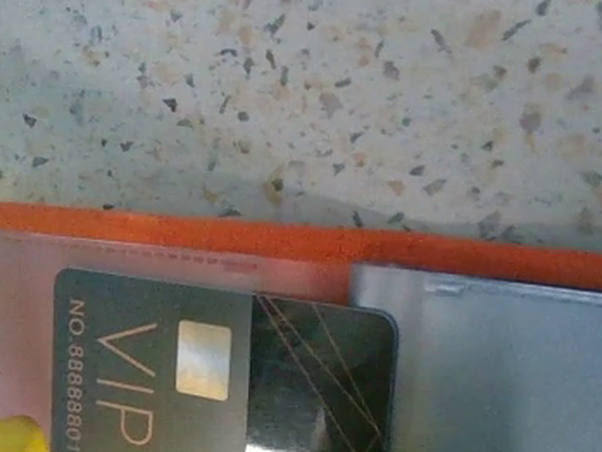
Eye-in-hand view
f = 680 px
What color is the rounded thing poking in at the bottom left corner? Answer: Yellow
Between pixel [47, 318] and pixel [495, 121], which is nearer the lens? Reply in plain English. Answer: Pixel [495, 121], it seems.
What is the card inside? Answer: A clear plastic sleeve
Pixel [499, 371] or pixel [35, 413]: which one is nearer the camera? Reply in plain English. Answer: Pixel [499, 371] sits closer.
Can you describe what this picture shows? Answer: A dark card marked VIP sits in a clear plastic sleeve of an orange-edged holder, lying on a pale speckled surface, with a rounded yellow tip at the bottom left corner.
